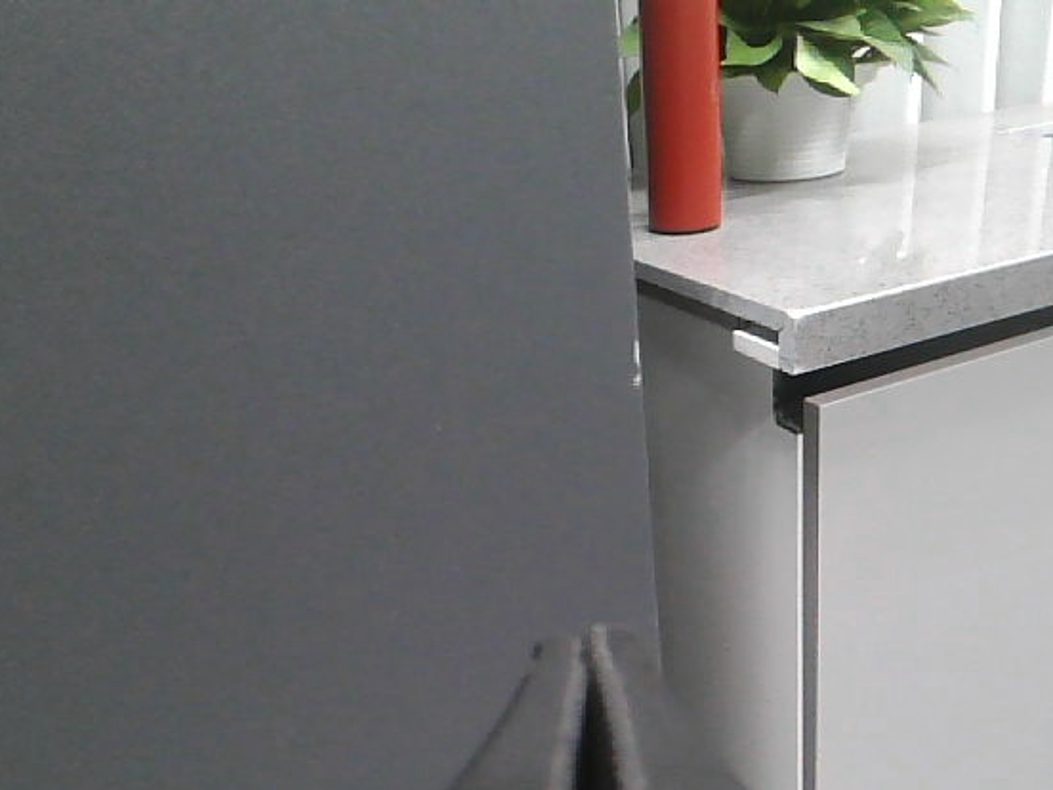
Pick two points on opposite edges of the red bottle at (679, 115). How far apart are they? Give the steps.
Physical size ≈ 6.5 cm
Edge pixels: (646, 116), (718, 115)
Size in pixels = √((718 - 646)² + (116 - 115)²) = 72 px
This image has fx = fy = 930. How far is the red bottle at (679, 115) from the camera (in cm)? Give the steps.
Distance = focal length × physical size / size in pixels = 930 × 6.5 / 72 = 84.0 cm
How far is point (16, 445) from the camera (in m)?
0.39
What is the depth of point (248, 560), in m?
0.46
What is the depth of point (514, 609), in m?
0.55
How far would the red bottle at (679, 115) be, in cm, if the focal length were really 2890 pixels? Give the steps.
Distance = focal length × physical size / size in pixels = 2890 × 6.5 / 72 = 260.9 cm
